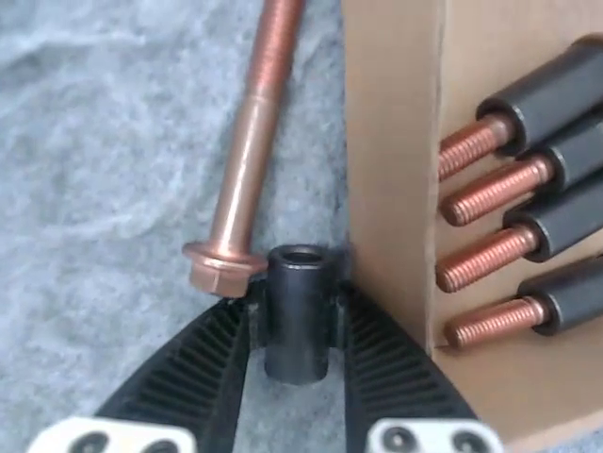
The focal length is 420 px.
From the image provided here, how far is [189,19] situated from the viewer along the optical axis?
4.14 inches

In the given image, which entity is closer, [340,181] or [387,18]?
[387,18]

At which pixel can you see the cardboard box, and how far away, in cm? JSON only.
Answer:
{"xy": [391, 160], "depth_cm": 10.1}

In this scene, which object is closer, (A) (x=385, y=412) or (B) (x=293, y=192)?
(A) (x=385, y=412)

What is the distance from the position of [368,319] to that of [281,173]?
0.156 ft

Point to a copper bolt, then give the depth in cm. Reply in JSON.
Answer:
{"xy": [247, 160], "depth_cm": 10.6}

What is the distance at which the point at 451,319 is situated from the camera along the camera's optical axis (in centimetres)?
15.2

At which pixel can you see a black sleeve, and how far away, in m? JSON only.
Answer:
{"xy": [300, 330], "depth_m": 0.115}

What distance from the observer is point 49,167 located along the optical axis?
9.9 centimetres

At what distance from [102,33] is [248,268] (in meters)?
0.065

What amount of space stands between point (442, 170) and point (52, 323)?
0.112m

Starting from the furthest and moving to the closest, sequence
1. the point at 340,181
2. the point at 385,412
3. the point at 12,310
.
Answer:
the point at 340,181
the point at 12,310
the point at 385,412

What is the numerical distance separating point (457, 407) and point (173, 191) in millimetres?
84

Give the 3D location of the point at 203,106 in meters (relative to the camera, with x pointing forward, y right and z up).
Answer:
(0.110, -0.028, 0.031)

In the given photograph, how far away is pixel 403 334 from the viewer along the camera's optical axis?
10.5cm

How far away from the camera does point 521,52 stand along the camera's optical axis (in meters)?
0.134

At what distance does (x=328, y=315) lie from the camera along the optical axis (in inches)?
4.70

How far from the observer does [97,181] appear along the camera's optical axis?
104mm

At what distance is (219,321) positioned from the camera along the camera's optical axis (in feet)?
0.348

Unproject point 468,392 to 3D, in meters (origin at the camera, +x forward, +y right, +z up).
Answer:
(0.135, 0.050, -0.052)
